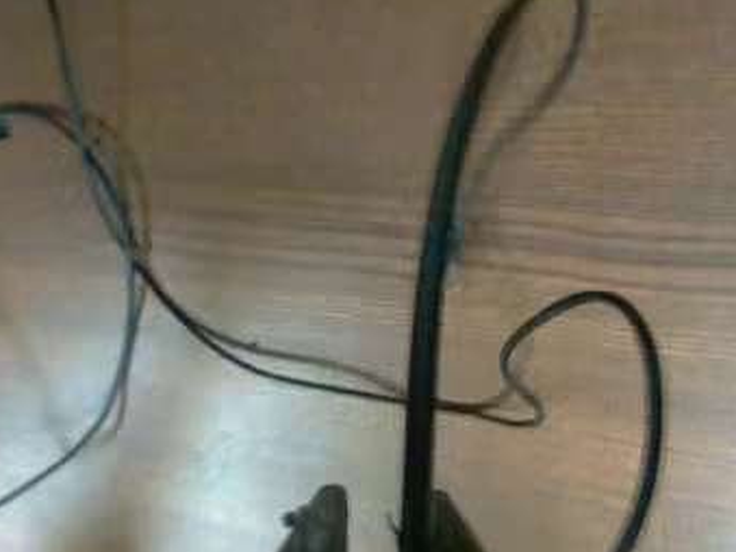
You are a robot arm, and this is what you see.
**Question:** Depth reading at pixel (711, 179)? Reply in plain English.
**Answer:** The camera is separated from pixel (711, 179) by 9.8 inches.

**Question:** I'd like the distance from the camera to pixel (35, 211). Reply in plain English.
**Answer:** Pixel (35, 211) is at a depth of 16.3 inches.

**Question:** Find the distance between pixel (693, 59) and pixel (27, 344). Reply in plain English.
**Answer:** Measured point to point, pixel (693, 59) and pixel (27, 344) are 16.5 inches apart.

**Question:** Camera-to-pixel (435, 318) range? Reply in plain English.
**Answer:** Relative to the camera, pixel (435, 318) sits at a depth of 12.5 inches.

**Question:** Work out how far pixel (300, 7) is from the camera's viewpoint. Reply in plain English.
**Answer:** Pixel (300, 7) lies at roughly 11.7 inches from the camera.

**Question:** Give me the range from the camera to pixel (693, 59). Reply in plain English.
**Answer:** Pixel (693, 59) is at a depth of 9.4 inches.

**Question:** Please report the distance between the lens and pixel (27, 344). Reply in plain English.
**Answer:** The camera's distance to pixel (27, 344) comes out to 18.2 inches.

